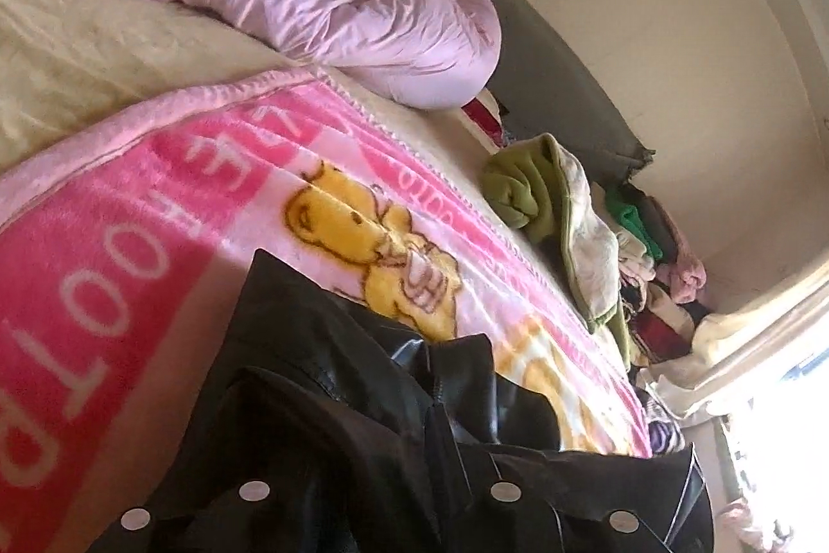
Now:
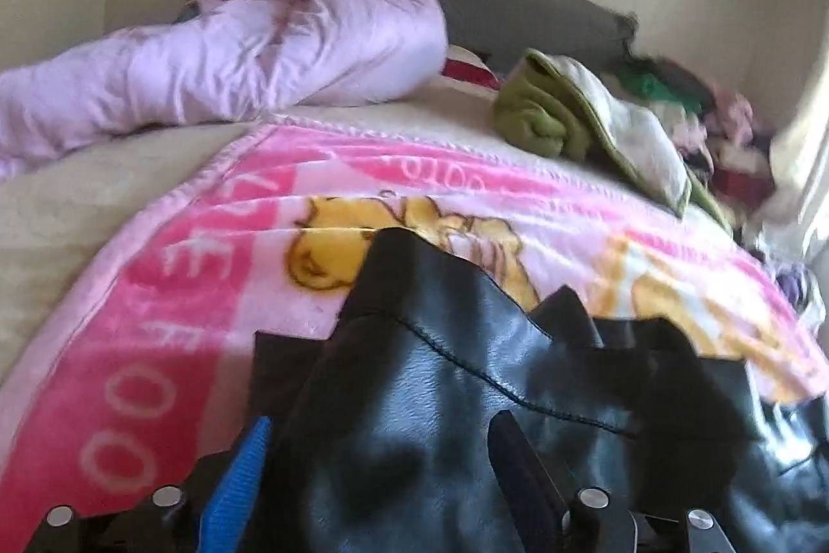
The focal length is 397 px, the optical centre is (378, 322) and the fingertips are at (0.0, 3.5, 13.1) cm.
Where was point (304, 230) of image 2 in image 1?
[310, 186]
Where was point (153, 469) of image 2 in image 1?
[127, 323]
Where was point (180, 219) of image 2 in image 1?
[214, 117]
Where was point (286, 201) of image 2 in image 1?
[303, 152]
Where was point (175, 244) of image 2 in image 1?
[204, 137]
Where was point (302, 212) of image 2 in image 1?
[311, 168]
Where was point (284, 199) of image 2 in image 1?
[302, 149]
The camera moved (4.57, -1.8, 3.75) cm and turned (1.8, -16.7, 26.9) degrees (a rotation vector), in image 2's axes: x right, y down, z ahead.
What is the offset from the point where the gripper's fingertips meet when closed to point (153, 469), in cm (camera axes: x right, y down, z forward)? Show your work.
Same point in image 1: (127, 323)
Lens distortion: large, but it mostly cancels out here
Without the rotation = (127, 323) rotated by (-1.8, 16.7, -26.9) degrees = (289, 410)
Disparity in x = 289 - 153 = 136 px
Pixels from centre = 289 - 378 = -89 px
Depth = (focal length * move right - pixels from centre * move ahead) / disparity = (397 * 4.57 - (-89) * 3.75) / 136 = (1814.29 - (-333.75)) / 136 = 2148.04 / 136 = 15.8 cm
Right of the camera: about -10.8 cm
Down from the camera: about 7.0 cm
Offset = (right, down, depth) - fingertips = (-10.8, 7.0, 15.8) - (0.0, 3.5, 13.1) = (-10.8, 3.5, 2.7) cm
Between the fingers? no
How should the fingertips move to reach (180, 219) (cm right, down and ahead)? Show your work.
Same point in image 1: (214, 117)
Lens distortion: too large to triangulate
Depth by eye: about 28.1 cm
Right of the camera: about -15.8 cm
Down from the camera: about -8.2 cm
Offset = (right, down, depth) - fingertips = (-15.8, -8.2, 28.1) - (0.0, 3.5, 13.1) = (-15.8, -11.7, 15.0) cm
Between the fingers? no
